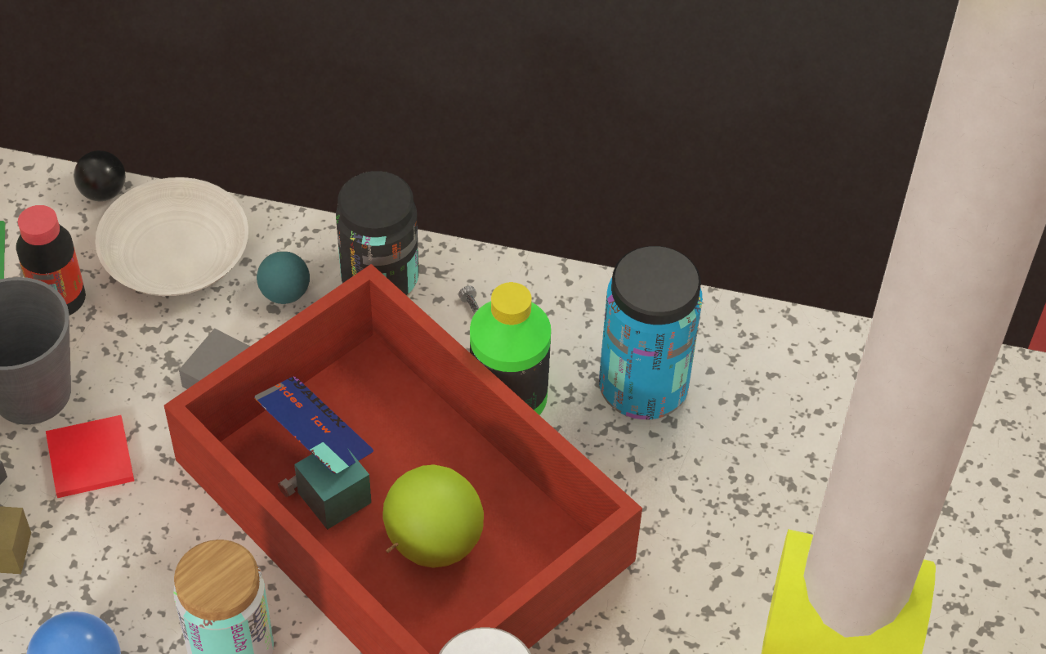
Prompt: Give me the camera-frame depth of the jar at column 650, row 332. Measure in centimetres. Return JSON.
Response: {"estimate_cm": 144}

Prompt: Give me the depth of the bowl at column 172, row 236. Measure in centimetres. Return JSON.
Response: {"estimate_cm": 163}

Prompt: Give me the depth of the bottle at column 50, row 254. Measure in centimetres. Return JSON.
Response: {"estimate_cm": 152}

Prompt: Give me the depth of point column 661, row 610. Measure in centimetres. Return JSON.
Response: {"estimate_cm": 143}

